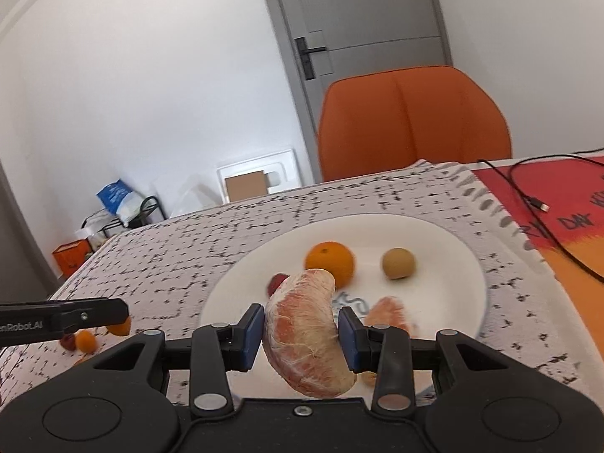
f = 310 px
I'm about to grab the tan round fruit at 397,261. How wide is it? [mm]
Around 27 millimetres, I'd say.

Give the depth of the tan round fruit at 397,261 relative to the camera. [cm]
Looks like 23.9 centimetres.

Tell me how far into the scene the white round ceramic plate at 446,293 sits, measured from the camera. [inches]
Roughly 8.0 inches.

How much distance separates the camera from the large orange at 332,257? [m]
Maybe 0.248 metres.

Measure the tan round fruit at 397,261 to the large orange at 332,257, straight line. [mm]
Straight line: 52 millimetres.

